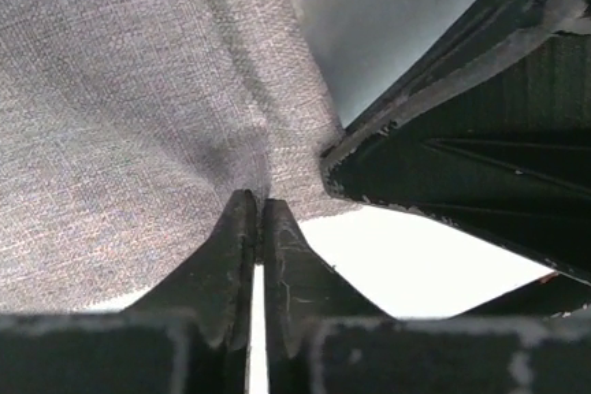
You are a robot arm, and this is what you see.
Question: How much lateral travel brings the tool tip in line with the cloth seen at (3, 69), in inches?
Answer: left by 2.4

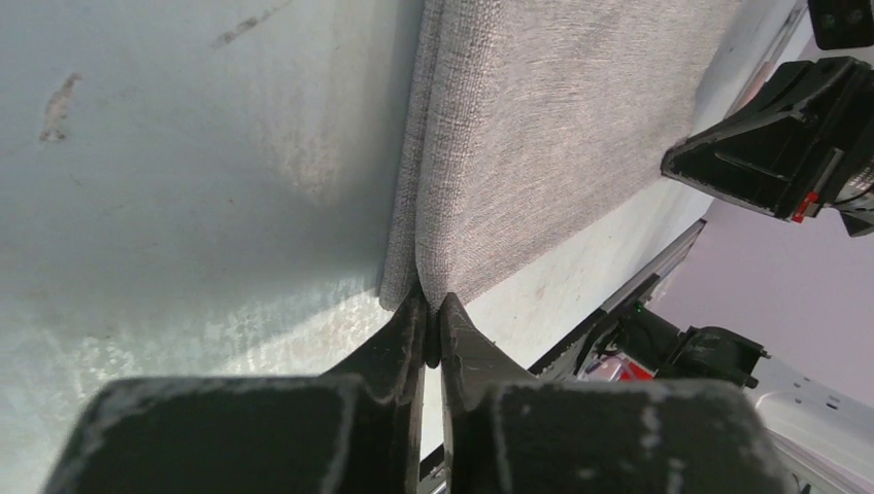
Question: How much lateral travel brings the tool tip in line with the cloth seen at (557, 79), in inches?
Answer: right by 1.7

